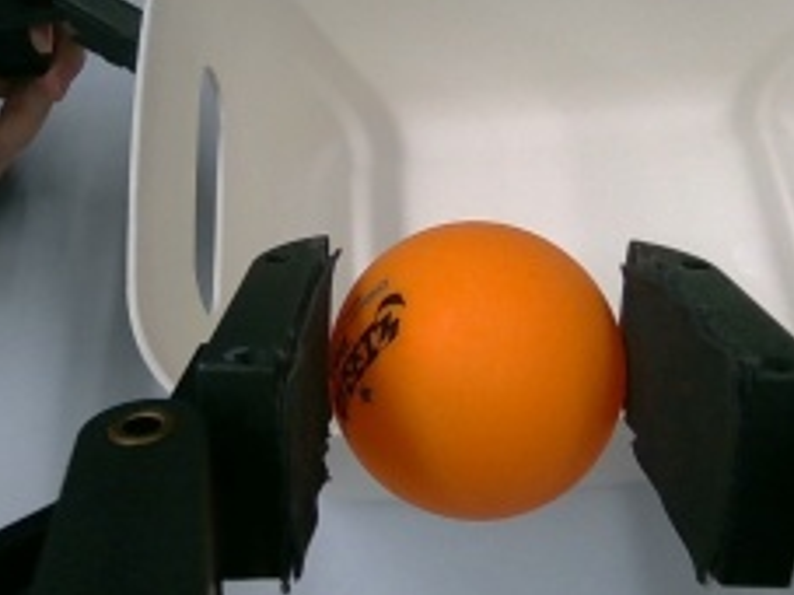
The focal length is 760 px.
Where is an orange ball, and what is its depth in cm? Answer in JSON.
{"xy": [477, 369], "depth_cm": 8.0}
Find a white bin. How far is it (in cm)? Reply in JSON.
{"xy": [638, 15], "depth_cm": 30.4}
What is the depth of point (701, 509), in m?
0.08
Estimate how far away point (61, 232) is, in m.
0.34
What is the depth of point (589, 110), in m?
0.34
